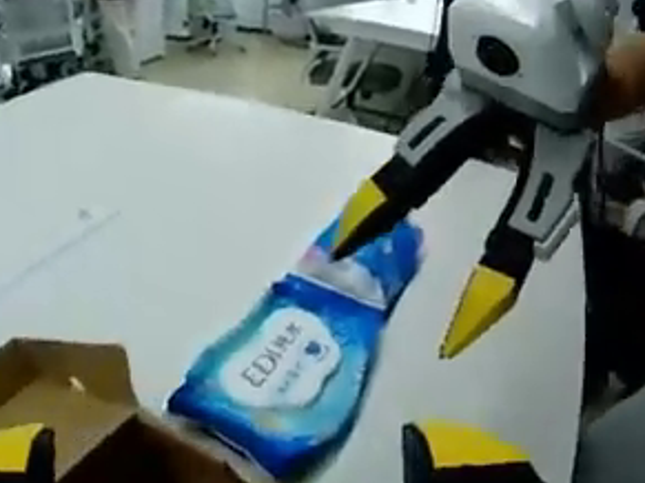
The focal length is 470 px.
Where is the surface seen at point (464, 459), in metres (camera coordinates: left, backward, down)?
(-0.033, -0.093, 0.047)

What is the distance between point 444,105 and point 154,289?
333 mm

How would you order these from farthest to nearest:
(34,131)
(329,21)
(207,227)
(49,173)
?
1. (329,21)
2. (34,131)
3. (49,173)
4. (207,227)

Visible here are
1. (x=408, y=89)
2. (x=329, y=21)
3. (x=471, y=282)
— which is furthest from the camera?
(x=408, y=89)

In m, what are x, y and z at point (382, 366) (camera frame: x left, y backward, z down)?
(-0.055, -0.402, 0.109)

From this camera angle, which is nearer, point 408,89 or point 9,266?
point 9,266

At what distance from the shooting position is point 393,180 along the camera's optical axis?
26.2 centimetres

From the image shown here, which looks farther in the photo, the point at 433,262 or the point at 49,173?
the point at 49,173

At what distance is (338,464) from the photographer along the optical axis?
0.320 metres

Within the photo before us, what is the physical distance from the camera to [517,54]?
0.609 feet

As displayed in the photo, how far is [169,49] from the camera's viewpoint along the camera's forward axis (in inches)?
172.81

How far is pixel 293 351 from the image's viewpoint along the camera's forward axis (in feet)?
1.199

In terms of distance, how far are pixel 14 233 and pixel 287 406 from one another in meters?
0.414

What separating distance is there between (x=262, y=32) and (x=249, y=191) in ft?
16.427

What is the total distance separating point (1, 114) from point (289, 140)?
25.38 inches

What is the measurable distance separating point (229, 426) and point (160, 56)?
4544 mm

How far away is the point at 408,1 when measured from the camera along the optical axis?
3.162 metres

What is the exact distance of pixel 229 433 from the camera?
0.300 metres

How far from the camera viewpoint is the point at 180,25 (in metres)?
4.495

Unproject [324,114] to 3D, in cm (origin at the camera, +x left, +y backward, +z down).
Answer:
(-2.3, -240.0, -66.4)

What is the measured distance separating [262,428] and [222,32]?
16.284ft

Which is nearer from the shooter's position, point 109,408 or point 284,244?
point 109,408

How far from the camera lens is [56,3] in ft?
8.526
